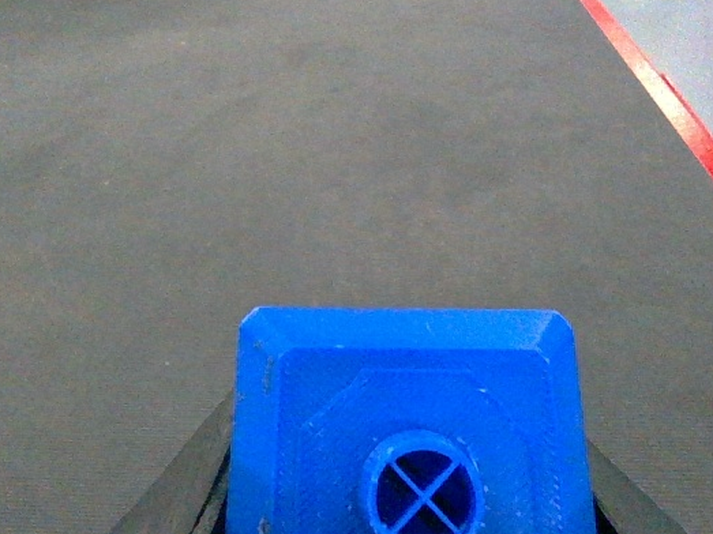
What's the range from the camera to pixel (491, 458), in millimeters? 67 millimeters
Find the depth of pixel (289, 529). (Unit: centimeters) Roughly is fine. 6 centimeters
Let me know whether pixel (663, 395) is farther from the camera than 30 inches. No
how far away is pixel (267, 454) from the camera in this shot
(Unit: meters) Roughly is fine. 0.07 meters
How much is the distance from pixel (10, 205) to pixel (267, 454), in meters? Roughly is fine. 0.64 meters
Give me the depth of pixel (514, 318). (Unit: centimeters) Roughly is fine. 7 centimeters
